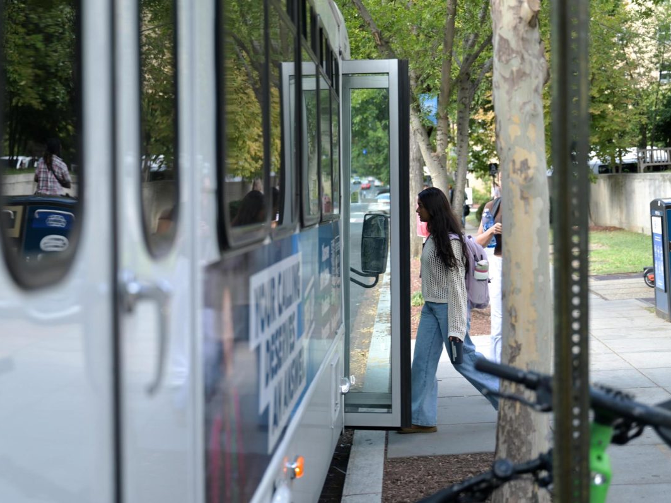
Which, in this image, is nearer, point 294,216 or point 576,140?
point 576,140

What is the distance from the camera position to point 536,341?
14.5ft

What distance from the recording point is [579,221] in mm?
1695

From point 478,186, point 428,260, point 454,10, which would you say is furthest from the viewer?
point 478,186

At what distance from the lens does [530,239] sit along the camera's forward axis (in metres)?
4.35

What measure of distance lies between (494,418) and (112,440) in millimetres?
6145

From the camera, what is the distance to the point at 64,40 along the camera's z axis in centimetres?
286

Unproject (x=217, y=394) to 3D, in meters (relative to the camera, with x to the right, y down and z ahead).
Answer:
(-0.28, 0.34, 2.24)

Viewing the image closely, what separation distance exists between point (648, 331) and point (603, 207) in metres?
21.7

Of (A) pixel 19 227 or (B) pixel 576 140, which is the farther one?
(A) pixel 19 227

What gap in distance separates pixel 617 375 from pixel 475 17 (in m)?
6.34

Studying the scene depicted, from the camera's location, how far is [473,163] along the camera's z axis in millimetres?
32946

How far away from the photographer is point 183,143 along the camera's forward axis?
6.97 ft

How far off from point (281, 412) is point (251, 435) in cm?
58

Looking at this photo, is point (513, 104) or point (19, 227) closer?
point (19, 227)

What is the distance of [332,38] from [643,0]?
1716cm

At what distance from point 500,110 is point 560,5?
280 centimetres

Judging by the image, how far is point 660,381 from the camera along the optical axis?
26.7ft

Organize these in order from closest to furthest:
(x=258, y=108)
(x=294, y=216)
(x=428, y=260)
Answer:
1. (x=258, y=108)
2. (x=294, y=216)
3. (x=428, y=260)

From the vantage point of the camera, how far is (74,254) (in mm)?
1590

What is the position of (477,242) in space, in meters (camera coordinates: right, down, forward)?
(1.13, -0.07, 7.47)

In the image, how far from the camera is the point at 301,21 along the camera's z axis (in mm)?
4127

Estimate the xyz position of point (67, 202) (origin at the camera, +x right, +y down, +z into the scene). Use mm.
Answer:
(-651, -120, 2293)
